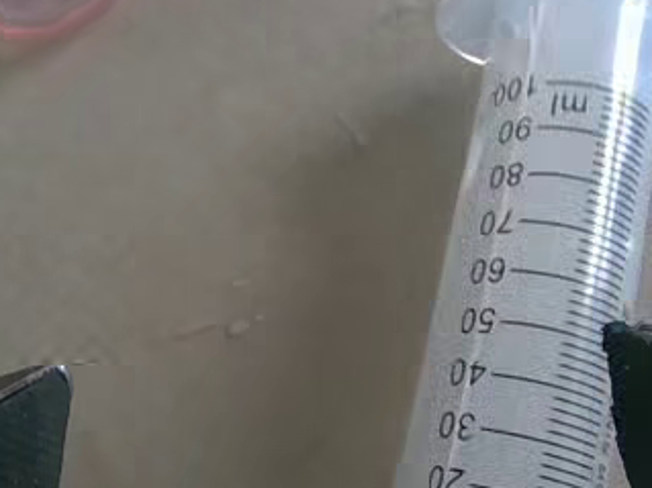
Need depth of the syringe at 540,262 from the camera. I need it in millimetres. A rough figure will do. Format: JSON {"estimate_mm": 134}
What is the distance between the camera and the spot at pixel 364,168, in millimetres? A rough figure will do. Format: JSON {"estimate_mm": 171}
closest to cam between the spot at pixel 411,131 and the spot at pixel 550,258? Format: JSON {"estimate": "spot at pixel 550,258"}
The spot at pixel 176,56 and the spot at pixel 565,92: which is further from the camera? Format: JSON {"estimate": "spot at pixel 176,56"}
